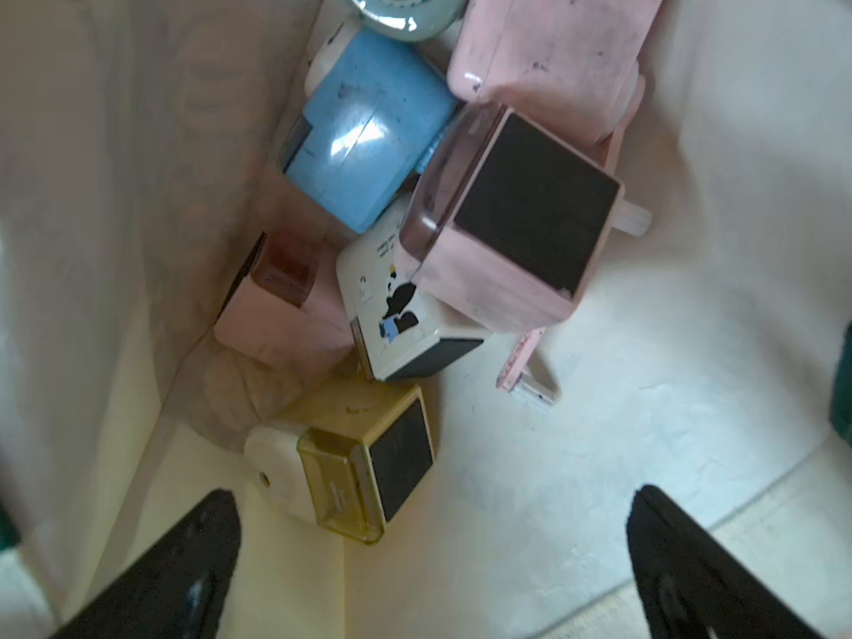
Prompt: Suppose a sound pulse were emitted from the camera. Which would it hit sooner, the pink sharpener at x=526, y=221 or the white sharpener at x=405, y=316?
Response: the pink sharpener

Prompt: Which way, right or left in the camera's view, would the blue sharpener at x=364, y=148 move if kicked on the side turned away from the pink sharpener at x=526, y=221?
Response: right

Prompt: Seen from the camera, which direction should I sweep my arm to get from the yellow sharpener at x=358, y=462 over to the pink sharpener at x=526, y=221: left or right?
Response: right

